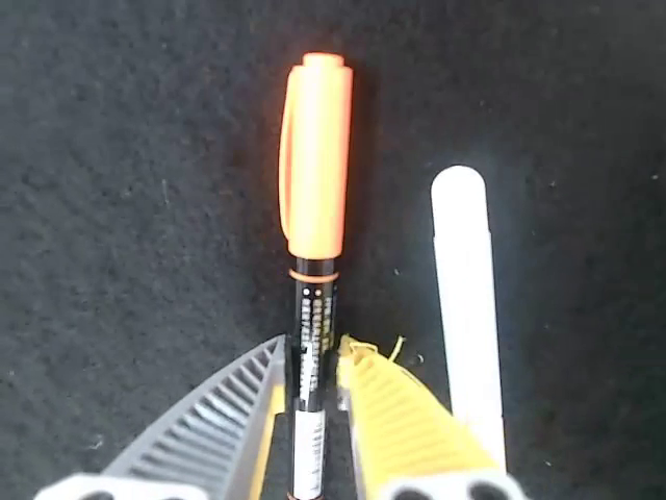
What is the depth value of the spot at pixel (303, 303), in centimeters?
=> About 12 cm from the camera.
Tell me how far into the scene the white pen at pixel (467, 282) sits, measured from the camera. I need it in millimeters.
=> That's 130 mm.
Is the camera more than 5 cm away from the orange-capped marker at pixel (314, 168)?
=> yep
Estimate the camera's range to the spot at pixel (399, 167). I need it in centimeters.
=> The camera is 12 cm from the spot at pixel (399, 167).
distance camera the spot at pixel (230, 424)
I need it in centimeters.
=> Maybe 9 cm.
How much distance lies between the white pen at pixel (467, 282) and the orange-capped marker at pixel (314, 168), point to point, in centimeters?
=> Around 5 cm.
